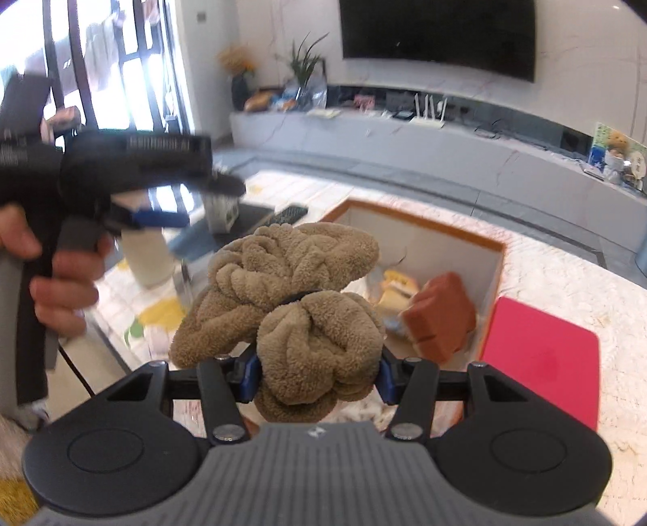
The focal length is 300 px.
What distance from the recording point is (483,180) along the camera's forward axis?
1374mm

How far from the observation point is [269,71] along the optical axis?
1881mm

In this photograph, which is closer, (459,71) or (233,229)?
(233,229)

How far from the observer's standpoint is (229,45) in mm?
1827

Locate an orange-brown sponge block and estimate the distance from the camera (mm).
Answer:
[441, 319], 277 mm

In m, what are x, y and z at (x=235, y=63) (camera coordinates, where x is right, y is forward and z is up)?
(-0.609, 1.759, 1.511)

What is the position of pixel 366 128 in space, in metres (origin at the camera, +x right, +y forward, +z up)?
(0.275, 1.590, 0.817)

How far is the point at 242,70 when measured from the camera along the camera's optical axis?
72.58 inches

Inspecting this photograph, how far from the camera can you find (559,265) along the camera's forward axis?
1.371 feet

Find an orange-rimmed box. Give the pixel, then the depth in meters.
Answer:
(424,227), 0.326 meters

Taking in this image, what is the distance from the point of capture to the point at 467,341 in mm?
312

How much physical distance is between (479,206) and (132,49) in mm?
2690

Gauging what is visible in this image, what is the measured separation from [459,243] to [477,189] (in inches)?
54.10

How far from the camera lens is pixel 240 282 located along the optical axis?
119mm

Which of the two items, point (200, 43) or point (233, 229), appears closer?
point (233, 229)

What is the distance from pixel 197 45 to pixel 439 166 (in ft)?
6.354

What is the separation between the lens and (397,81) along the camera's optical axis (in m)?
1.499

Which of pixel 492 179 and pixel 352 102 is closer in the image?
pixel 492 179

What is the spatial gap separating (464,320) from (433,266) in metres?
0.075
